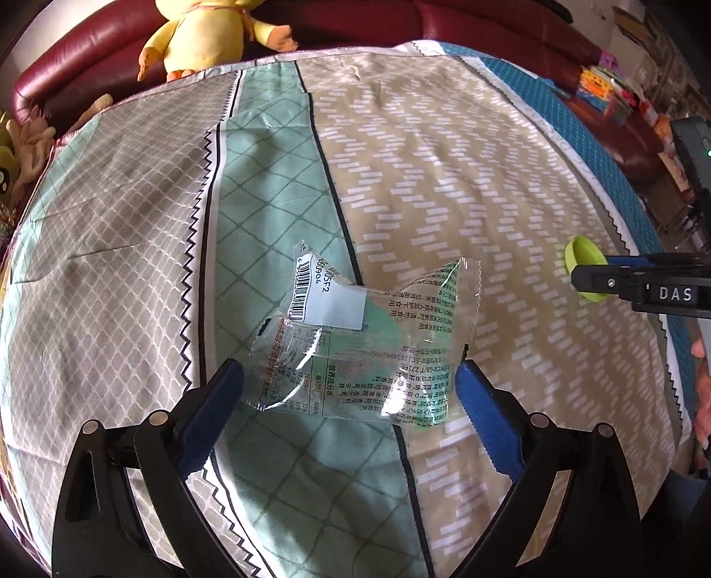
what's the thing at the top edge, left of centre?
It's a yellow stuffed toy.
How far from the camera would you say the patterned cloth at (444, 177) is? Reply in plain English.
The distance from the camera to the patterned cloth at (444, 177) is 187 mm.
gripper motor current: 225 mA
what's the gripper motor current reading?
225 mA
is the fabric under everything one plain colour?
no, it's patterned
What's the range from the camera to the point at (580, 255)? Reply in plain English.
From where the picture was taken, the point at (580, 255) is about 154 mm away.
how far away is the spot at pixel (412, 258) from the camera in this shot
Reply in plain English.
The picture puts the spot at pixel (412, 258) at a depth of 153 mm.
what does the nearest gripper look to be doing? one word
grasping
